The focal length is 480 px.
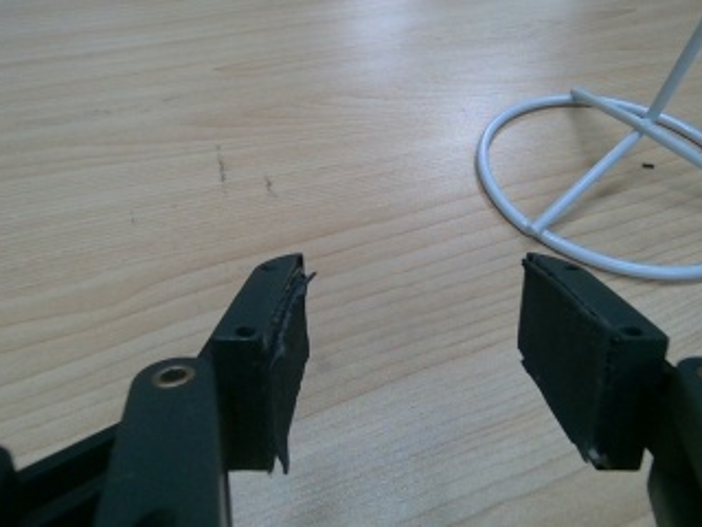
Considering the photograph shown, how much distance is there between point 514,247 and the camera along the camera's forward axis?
0.681 ft

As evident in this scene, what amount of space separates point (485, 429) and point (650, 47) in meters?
0.315

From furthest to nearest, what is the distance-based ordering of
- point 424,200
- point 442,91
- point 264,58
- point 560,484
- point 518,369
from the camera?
1. point 264,58
2. point 442,91
3. point 424,200
4. point 518,369
5. point 560,484

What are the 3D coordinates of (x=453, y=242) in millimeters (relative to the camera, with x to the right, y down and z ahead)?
(45, -9, 209)

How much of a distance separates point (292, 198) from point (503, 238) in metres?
0.099

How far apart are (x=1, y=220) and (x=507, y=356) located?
228 millimetres

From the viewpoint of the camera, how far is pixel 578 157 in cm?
24.8

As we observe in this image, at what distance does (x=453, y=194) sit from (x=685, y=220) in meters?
0.109

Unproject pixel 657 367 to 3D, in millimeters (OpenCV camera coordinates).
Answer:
(46, 16, 69)

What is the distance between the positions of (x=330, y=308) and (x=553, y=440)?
0.091 m

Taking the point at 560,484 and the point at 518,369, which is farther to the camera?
the point at 518,369

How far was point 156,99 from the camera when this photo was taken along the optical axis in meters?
0.282

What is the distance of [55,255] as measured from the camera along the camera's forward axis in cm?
20.5

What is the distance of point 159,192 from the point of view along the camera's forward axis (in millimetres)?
231

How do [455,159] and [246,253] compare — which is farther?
[455,159]

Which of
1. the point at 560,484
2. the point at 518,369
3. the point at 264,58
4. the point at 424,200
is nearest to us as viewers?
the point at 560,484

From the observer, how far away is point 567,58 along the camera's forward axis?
0.315 m

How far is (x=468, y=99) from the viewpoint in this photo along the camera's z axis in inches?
11.11

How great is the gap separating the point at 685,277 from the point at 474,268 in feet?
0.286

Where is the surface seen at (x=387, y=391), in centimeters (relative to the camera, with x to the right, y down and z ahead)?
(1.3, 4.5, 16.5)

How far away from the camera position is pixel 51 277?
0.650 ft

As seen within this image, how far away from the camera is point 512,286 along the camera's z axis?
0.194 metres
